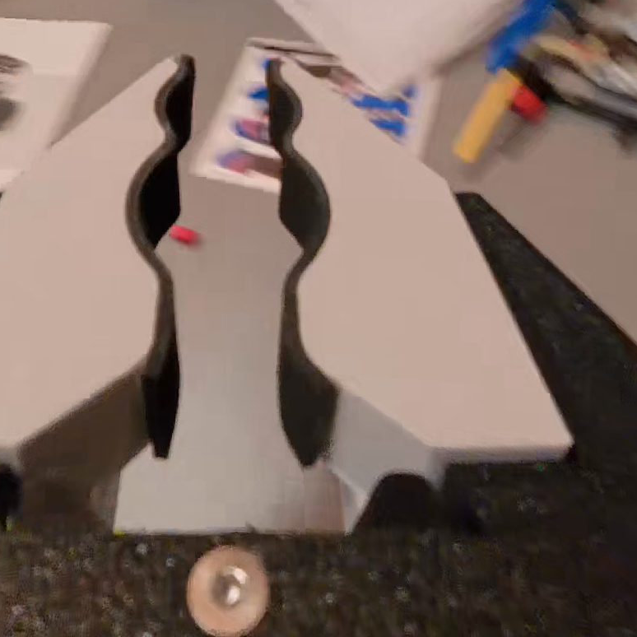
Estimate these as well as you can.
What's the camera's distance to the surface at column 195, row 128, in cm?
I'd say 27.2cm.

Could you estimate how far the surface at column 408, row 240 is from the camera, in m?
Somewhere near 0.091m.

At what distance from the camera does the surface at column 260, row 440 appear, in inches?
Looks like 8.8in.

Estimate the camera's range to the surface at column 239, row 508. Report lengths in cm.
21.6cm from the camera.

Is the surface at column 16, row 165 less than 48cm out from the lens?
yes

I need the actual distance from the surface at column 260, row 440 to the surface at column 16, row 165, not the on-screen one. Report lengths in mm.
My estimate is 158mm.

